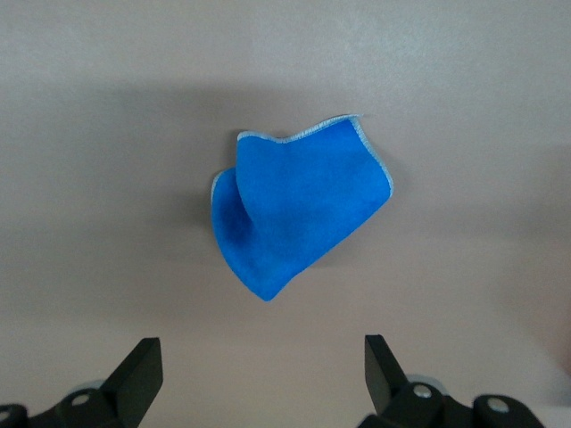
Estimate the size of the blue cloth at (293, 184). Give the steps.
Actual size ~ 17.2 cm
Edge pixels: (219, 246), (361, 129)
Apparent size = sqrt((361 - 219)**2 + (246 - 129)**2) = 184 px
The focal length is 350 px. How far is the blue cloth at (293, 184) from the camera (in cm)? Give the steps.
Depth = focal length * actual size / apparent size = 350 * 17.2 / 184 = 32.7 cm
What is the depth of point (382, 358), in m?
0.126
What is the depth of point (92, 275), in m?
0.396
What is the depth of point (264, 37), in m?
0.300
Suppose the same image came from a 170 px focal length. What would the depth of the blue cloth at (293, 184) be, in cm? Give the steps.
Depth = focal length * actual size / apparent size = 170 * 17.2 / 184 = 15.9 cm
